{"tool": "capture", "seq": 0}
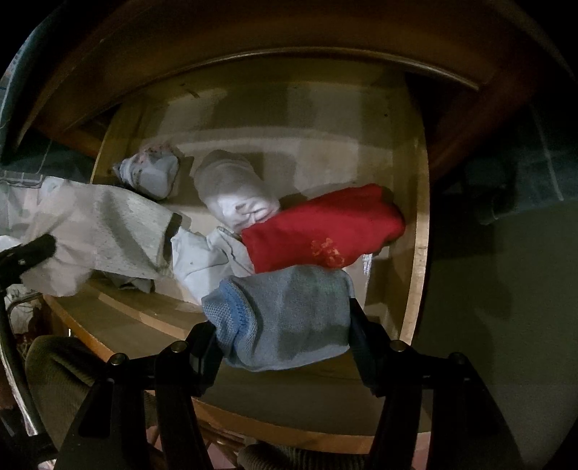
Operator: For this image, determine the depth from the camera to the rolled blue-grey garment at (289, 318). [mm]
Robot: approximately 100 mm
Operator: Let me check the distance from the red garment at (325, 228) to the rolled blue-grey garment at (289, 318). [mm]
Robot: approximately 85 mm
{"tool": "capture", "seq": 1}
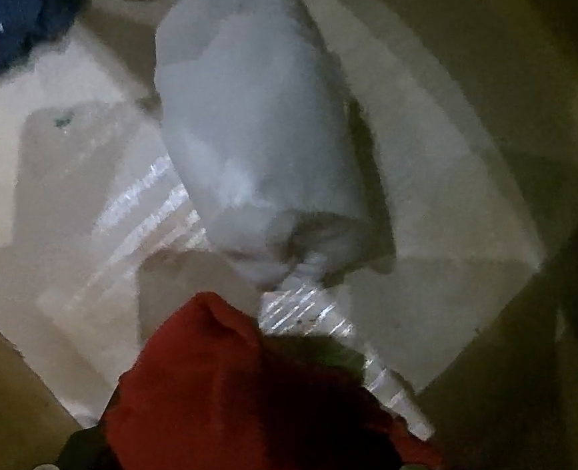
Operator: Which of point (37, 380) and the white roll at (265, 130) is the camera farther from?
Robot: point (37, 380)
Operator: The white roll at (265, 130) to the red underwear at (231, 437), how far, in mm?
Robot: approximately 79 mm
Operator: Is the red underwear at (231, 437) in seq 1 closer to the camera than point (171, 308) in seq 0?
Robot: yep
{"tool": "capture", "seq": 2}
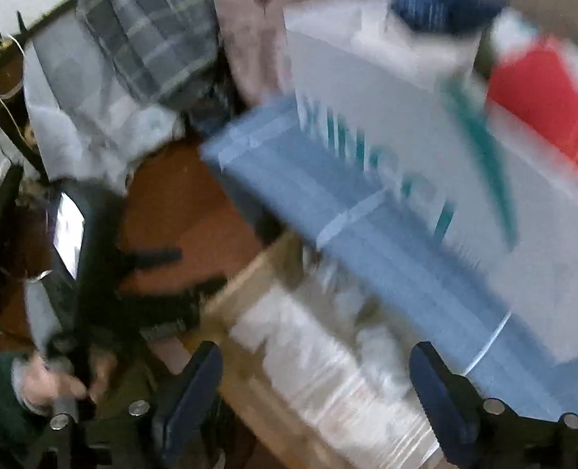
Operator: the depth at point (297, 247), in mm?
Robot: approximately 420 mm
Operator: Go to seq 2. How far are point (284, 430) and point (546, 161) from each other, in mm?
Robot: approximately 300 mm
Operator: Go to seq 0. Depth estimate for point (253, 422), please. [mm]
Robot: approximately 83 mm
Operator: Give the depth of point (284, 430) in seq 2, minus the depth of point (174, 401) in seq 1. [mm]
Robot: 171 mm
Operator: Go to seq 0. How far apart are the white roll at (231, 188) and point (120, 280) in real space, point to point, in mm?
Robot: approximately 179 mm
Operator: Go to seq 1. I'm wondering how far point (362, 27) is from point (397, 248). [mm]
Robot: approximately 93 mm
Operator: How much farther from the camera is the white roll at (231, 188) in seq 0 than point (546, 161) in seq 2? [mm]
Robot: 88 mm
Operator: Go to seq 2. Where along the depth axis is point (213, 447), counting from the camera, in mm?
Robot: approximately 421 mm
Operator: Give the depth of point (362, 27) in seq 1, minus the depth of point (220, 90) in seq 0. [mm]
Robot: -83 mm
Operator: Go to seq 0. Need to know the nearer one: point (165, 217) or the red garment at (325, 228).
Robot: the red garment at (325, 228)
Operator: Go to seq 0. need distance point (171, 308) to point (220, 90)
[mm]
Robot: approximately 277 mm
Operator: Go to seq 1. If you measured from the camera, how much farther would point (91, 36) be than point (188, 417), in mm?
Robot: approximately 63 mm
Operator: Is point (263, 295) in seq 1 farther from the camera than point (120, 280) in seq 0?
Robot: nope
